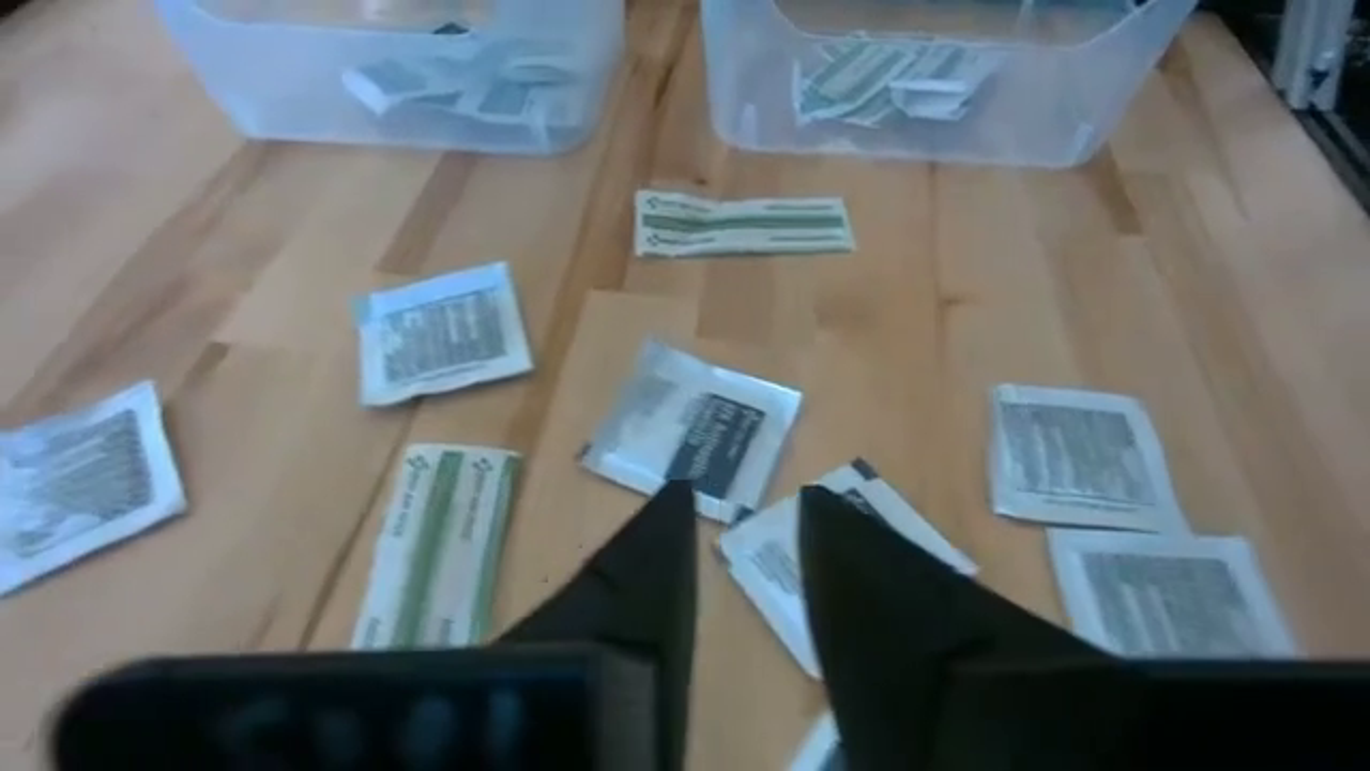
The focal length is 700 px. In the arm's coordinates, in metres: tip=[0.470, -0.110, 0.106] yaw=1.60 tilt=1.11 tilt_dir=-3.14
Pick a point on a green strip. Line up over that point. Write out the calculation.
Green strip: at (435, 523)
Going straight down, the gripper lands at: (718, 705)
Error right in the picture ≈ -0.082 m
Error up in the picture ≈ 0.050 m
Picture right, in the arm's axes = (cos(yaw), sin(yaw)) = (cos(1.60), sin(1.60)) = (-0.029, 1.000)
Picture up, in the arm's axes = (-sin(yaw), cos(yaw)) = (-1.000, -0.029)
Move = error right * picture right + error up * picture up = -0.082 * (-0.029, 1.000) + 0.050 * (-1.000, -0.029) = (-0.048, -0.083) m
New position = tip + move = (0.470, -0.110) + (-0.048, -0.083) = (0.422, -0.193) m
Length of the move = sqrt((-0.048)^2 + (-0.083)^2) = 0.096 m
Lined up before the move (within 0.02 m)? 0.096 >= 0.02, so no
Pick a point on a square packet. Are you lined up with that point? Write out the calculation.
Square packet: at (696, 427)
Going straight down, the gripper lands at: (718, 705)
Error right in the picture ≈ -0.006 m
Error up in the picture ≈ 0.084 m
Picture right, in the arm's axes = (cos(yaw), sin(yaw)) = (cos(1.60), sin(1.60)) = (-0.029, 1.000)
Picture up, in the arm's axes = (-sin(yaw), cos(yaw)) = (-1.000, -0.029)
Move = error right * picture right + error up * picture up = -0.006 * (-0.029, 1.000) + 0.084 * (-1.000, -0.029) = (-0.084, -0.008) m
New position = tip + move = (0.470, -0.110) + (-0.084, -0.008) = (0.386, -0.118) m
Length of the move = sqrt((-0.084)^2 + (-0.008)^2) = 0.084 m
Lined up (within 0.02 m)? 0.084 >= 0.02, so no
